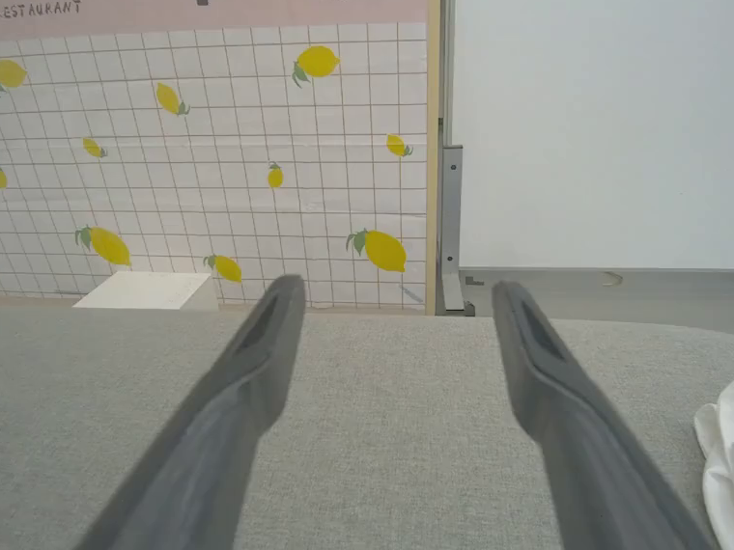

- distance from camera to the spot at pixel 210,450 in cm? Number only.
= 6.9
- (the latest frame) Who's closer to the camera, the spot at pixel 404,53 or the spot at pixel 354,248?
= spot at pixel 404,53
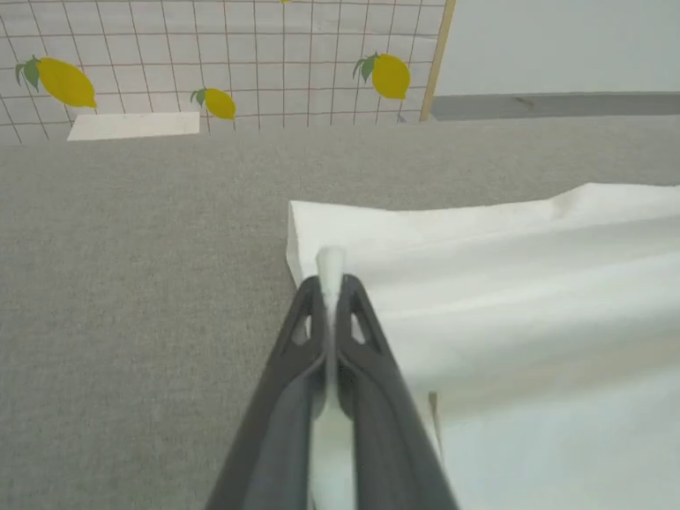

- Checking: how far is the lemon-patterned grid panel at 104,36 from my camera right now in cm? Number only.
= 68.7
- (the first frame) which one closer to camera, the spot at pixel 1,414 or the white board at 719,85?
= spot at pixel 1,414
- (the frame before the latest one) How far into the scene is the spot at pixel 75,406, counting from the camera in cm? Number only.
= 34.9
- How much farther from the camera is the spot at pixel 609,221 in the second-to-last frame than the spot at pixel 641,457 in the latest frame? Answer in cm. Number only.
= 85.4
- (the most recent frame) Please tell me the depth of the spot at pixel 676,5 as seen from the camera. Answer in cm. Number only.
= 110.5
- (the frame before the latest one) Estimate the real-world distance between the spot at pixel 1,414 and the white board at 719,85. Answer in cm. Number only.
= 118.1
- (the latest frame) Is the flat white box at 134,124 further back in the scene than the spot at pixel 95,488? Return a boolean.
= true
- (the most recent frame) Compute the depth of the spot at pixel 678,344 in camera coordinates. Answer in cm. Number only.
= 21.9
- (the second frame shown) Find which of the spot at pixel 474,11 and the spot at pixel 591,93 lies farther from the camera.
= spot at pixel 591,93
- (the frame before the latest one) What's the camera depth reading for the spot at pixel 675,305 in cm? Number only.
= 108.8
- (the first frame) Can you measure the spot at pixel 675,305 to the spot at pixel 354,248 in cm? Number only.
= 76.4
